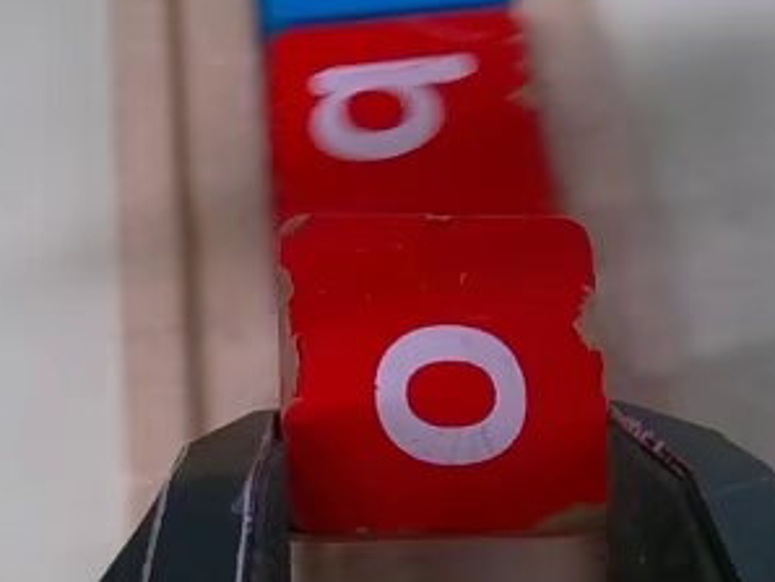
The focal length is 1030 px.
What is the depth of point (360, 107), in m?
0.119
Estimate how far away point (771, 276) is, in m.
0.117
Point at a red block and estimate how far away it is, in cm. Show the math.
Pixel: (446, 406)
Endpoints: (443, 219), (443, 533)
Span in the image = 533 − 219 = 314 px
Physical span ≈ 3.2 cm
Distance = focal length × physical span ÷ span in the image = 1030 × 3.2 ÷ 314 = 10.5 cm
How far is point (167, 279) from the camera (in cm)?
12.2
